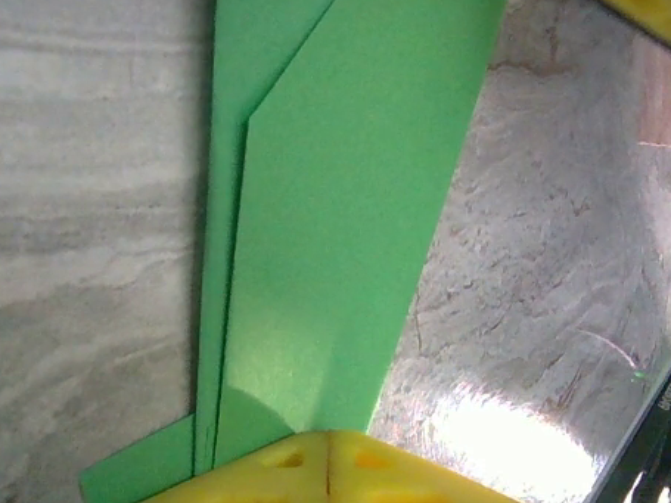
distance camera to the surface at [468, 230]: 117 millimeters
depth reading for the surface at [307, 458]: 80 millimeters
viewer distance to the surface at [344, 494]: 69 millimeters
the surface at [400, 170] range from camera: 93 millimeters
